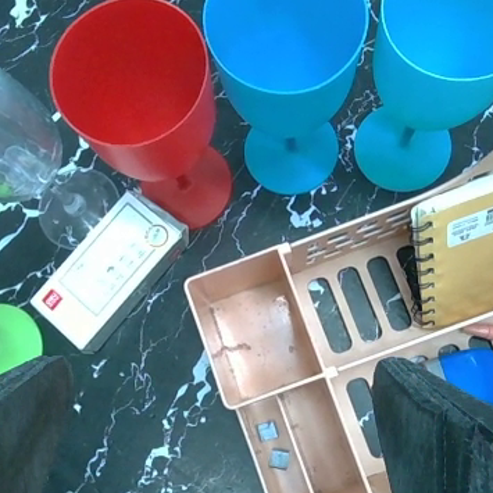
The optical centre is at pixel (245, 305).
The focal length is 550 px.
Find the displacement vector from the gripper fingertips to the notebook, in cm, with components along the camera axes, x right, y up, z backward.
(15.2, 6.4, -19.4)

